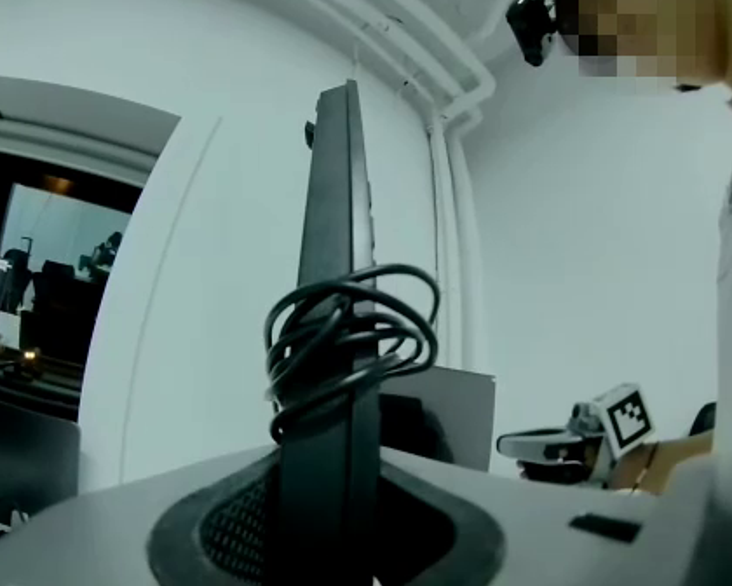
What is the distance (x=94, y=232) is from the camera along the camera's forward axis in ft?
1.651

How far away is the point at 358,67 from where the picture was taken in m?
1.223

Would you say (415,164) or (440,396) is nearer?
(440,396)

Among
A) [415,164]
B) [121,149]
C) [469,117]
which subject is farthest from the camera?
[469,117]

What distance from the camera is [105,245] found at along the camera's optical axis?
20.32 inches

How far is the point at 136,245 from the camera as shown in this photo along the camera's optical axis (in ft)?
1.393

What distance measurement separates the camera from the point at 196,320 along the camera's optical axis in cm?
50.0

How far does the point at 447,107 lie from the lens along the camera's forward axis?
55.68 inches

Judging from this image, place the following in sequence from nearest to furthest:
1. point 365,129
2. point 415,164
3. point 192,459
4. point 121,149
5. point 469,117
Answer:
point 192,459 → point 121,149 → point 365,129 → point 415,164 → point 469,117

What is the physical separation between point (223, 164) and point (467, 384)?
3.026 feet

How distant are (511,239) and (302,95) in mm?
1131

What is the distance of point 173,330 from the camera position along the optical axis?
461 millimetres

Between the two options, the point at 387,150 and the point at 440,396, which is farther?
the point at 387,150

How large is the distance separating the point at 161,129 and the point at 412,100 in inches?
58.57

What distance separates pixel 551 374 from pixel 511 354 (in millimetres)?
185

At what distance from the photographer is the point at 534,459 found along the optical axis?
26.0 centimetres

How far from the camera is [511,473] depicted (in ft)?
2.951

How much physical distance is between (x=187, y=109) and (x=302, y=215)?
472 millimetres

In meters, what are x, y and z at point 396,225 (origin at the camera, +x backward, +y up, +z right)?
(-1.049, 0.268, 0.125)

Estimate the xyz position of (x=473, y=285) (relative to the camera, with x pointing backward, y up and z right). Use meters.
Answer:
(-1.234, 0.040, 0.507)

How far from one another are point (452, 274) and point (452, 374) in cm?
53.0

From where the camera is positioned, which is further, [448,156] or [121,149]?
[448,156]

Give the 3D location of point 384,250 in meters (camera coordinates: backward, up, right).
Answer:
(-0.965, 0.156, 0.068)
